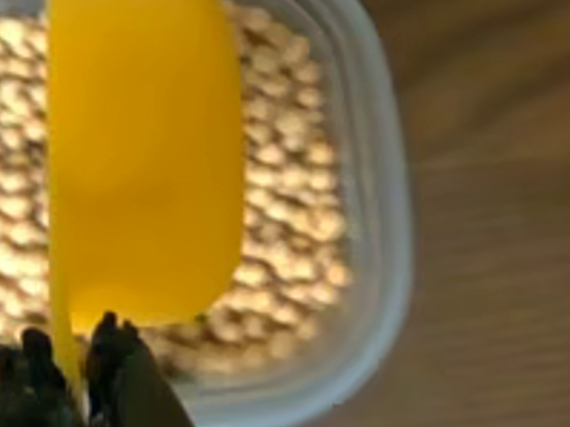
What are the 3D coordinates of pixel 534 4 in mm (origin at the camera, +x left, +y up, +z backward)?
(-73, 64, -302)

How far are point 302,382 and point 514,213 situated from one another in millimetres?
108

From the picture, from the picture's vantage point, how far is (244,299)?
23.2cm

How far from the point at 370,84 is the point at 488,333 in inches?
4.15

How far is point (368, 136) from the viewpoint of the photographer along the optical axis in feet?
0.723

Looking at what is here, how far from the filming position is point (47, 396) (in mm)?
86

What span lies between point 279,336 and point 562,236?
108 mm

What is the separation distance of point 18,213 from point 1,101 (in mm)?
30

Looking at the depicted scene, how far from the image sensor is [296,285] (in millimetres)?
233

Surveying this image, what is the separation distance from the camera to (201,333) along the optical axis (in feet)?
0.767

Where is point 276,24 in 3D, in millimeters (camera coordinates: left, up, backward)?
(2, 47, -235)

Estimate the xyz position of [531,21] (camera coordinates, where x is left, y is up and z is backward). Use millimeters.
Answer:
(-72, 59, -301)

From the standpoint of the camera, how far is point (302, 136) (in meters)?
0.237

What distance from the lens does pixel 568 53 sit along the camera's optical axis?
30.2 cm

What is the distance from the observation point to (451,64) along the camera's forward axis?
0.976ft

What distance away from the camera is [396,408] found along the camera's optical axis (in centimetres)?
29.1
